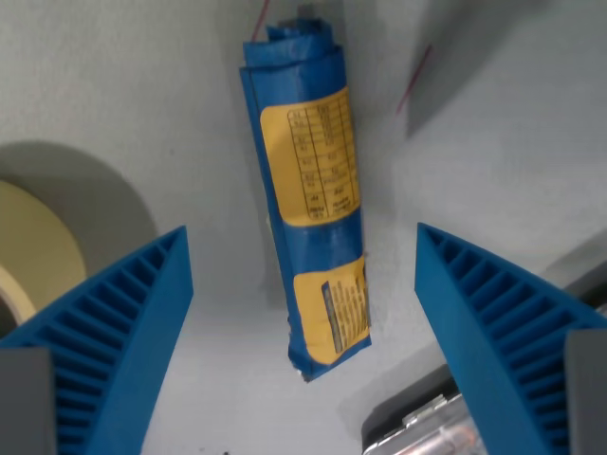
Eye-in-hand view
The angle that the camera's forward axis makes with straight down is 25°.
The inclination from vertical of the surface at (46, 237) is 1°.
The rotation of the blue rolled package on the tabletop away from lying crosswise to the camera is 82°.
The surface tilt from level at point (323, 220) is 4°.
